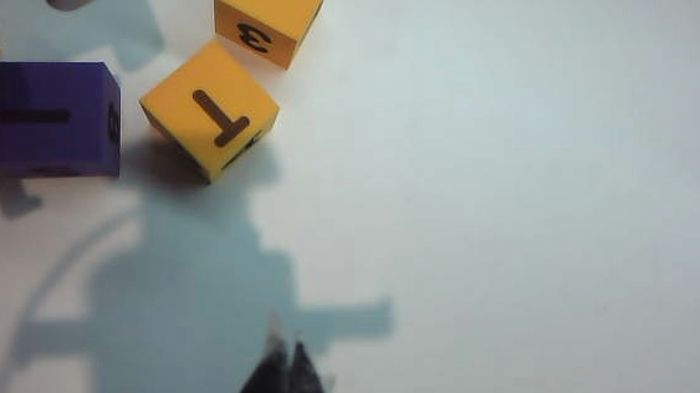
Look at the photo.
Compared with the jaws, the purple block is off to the left.
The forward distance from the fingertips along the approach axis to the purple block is 17 cm.
